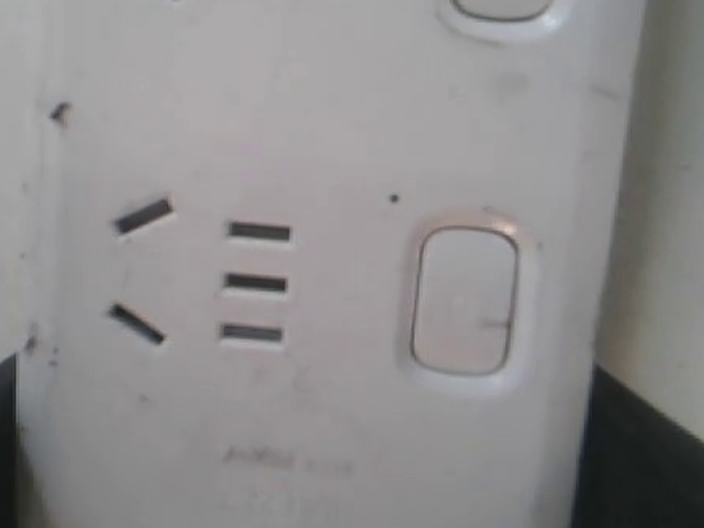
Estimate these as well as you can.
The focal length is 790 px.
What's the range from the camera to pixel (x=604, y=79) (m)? 0.079
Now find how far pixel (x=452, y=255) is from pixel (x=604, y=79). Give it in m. 0.023
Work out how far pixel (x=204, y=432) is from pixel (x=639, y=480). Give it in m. 0.046
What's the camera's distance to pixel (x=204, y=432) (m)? 0.084
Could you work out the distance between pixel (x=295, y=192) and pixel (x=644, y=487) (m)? 0.047
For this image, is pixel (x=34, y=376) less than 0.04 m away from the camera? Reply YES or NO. NO.
